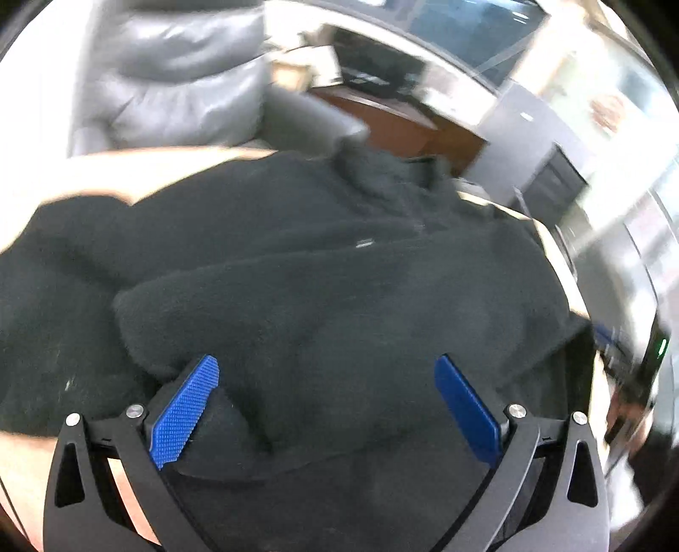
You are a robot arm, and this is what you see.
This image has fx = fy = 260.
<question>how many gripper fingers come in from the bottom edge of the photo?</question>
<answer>two</answer>
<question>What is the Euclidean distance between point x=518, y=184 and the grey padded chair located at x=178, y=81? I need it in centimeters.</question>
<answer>Roughly 188.2 centimeters in a straight line.</answer>
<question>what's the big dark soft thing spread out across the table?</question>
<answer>a black piece of clothing</answer>
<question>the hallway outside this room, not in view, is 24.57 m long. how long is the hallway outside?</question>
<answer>24.57 m</answer>
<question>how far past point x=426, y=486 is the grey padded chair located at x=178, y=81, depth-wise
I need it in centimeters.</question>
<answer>34.0 centimeters, approximately.</answer>
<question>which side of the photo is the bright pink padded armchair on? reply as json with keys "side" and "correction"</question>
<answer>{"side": "left", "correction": "the armchair is grey, not bright pink"}</answer>
